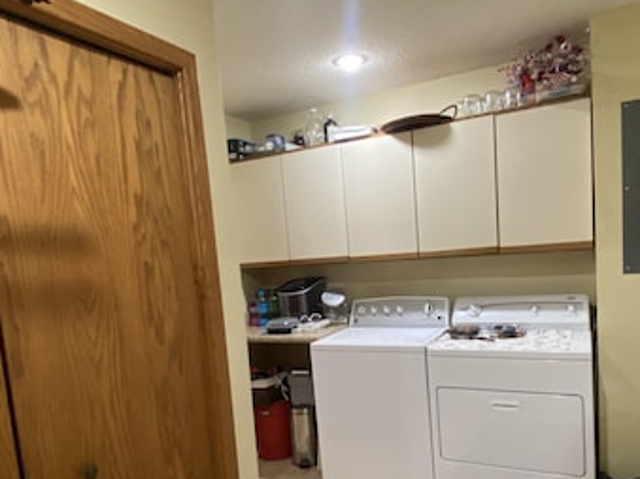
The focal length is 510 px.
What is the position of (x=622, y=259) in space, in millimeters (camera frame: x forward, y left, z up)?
(2249, -1367, -100)

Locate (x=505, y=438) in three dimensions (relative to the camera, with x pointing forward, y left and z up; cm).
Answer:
(219, -84, -91)

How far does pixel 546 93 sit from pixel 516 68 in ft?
0.78

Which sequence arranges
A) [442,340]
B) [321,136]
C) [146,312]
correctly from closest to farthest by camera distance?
[146,312] < [442,340] < [321,136]

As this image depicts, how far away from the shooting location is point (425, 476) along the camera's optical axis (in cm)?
238

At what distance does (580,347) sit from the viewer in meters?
2.12

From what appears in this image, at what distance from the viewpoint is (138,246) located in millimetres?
1430

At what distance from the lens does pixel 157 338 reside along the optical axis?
1454 mm

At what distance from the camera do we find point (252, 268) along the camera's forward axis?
3689 millimetres

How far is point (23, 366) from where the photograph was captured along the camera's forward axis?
1141mm

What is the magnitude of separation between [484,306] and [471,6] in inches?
59.8

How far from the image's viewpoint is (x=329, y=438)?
2.65m

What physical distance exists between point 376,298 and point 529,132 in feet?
4.29

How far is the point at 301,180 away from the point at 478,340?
1.43m

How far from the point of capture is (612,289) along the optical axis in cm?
226

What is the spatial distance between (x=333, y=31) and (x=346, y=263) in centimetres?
146

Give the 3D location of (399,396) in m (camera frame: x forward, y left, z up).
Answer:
(2.44, -0.40, -0.79)

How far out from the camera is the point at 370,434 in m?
2.52

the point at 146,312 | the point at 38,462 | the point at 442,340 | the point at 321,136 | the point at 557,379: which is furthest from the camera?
the point at 321,136

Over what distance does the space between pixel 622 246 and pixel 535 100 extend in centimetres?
80

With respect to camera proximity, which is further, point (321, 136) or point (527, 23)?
point (321, 136)

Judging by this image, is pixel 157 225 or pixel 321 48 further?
pixel 321 48

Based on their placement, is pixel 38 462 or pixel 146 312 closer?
pixel 38 462
